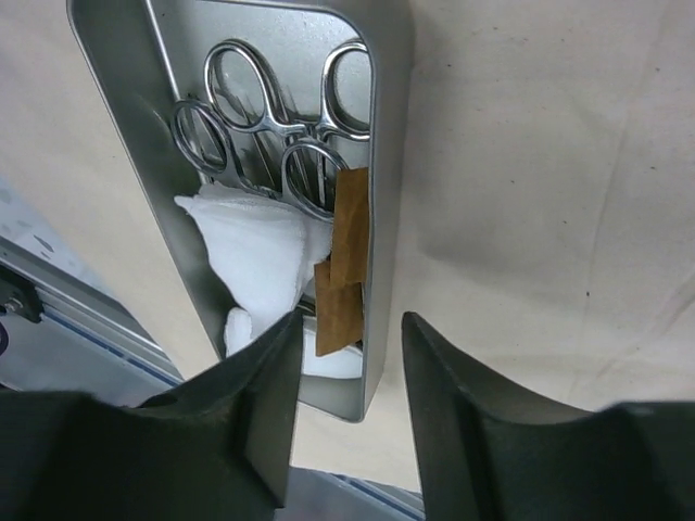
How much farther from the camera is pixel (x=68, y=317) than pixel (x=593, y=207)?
Behind pixel (x=593, y=207), at a greater camera distance, sits pixel (x=68, y=317), by 25.7 centimetres.
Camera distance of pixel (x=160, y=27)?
Pixel (x=160, y=27) is at a depth of 13.6 centimetres.
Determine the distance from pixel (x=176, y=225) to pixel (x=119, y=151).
The vector from pixel (x=176, y=225) to pixel (x=119, y=151) has a length of 5.2 centimetres.
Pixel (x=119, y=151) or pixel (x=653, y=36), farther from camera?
Of pixel (x=119, y=151) and pixel (x=653, y=36), the one sitting further away is pixel (x=119, y=151).
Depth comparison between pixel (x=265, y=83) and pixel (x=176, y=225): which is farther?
Of pixel (x=265, y=83) and pixel (x=176, y=225), the one with the larger depth is pixel (x=176, y=225).
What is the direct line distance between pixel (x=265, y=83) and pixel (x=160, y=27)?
The straight-line distance between pixel (x=265, y=83) and pixel (x=160, y=27) is 4.0 centimetres.
